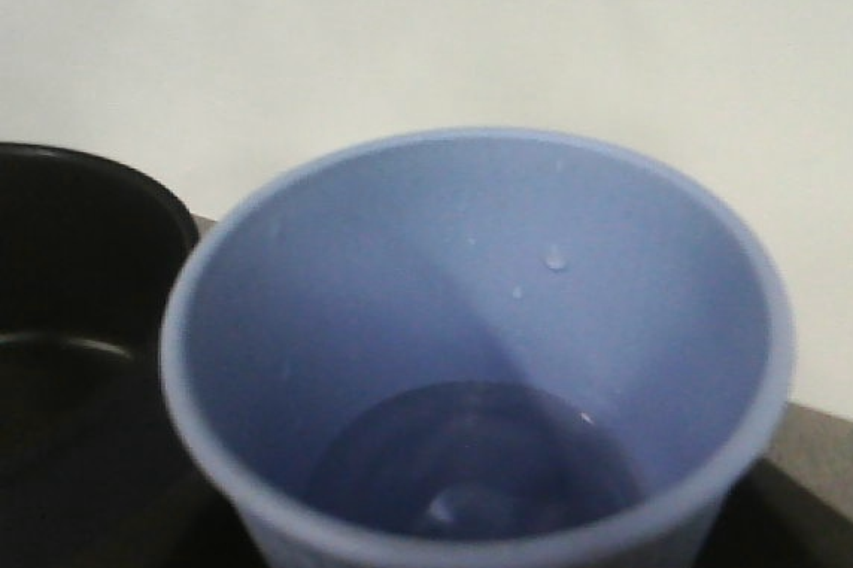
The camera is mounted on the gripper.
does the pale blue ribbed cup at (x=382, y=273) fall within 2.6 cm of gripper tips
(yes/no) no
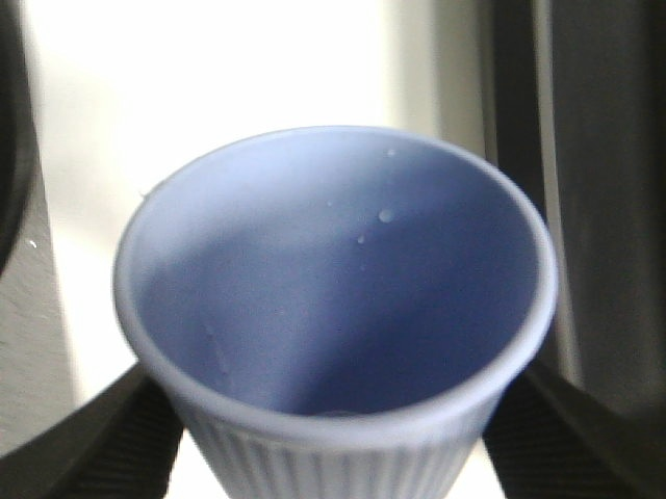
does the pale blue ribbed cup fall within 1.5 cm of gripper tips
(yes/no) no
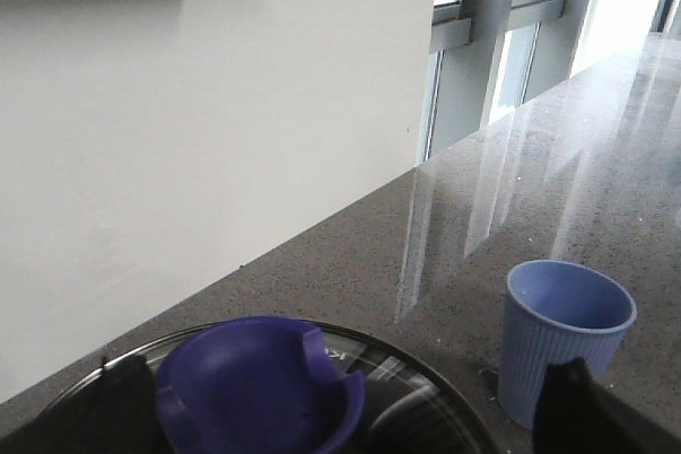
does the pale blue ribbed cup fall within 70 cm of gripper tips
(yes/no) yes
